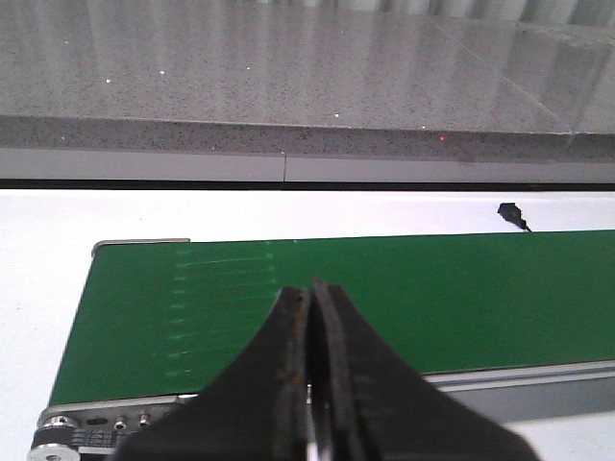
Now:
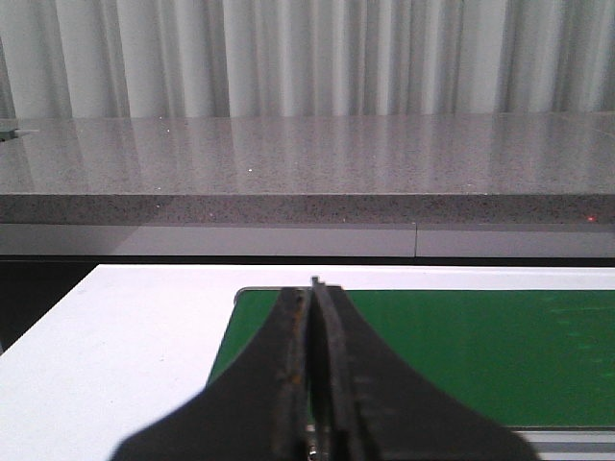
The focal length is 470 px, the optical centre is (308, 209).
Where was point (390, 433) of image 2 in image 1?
on the gripper
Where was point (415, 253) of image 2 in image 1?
[284, 178]
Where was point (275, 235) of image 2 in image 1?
[140, 161]
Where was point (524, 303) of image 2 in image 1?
[366, 249]
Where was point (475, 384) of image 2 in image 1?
hidden
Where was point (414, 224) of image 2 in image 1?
[283, 153]
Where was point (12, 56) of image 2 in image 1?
out of view
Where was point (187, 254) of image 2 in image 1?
[40, 179]
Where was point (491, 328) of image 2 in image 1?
[335, 278]
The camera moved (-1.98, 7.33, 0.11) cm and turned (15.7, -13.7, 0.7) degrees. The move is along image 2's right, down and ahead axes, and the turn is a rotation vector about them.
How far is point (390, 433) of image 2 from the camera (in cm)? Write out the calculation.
Match in image 1: it moves with the camera, so can't triangulate
Estimated depth ~ 6.0 cm
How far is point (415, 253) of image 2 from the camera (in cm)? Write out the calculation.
Match in image 1: (284, 178)
Lens distortion: small
With the camera's turn undone = (284, 178) rotated by (-15.7, 13.7, -0.7) degrees = (399, 309)
Disparity in y = 309 - 253 = 56 px
Pixels from centre = 309 - 209 = 100 px
Depth = (focal length * move down - pixels from centre * move ahead) / disparity = (470 * 7.33 - 100 * 0.11) / 56 = (3445.1 - 11) / 56 = 3434.1 / 56 = 61.3 cm
